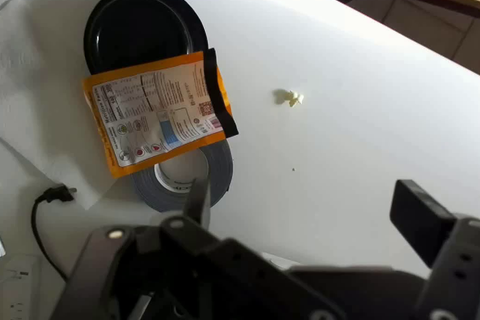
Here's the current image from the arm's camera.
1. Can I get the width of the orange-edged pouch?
13.0 centimeters
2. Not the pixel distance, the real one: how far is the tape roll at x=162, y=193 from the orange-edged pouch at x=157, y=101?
14.7 centimeters
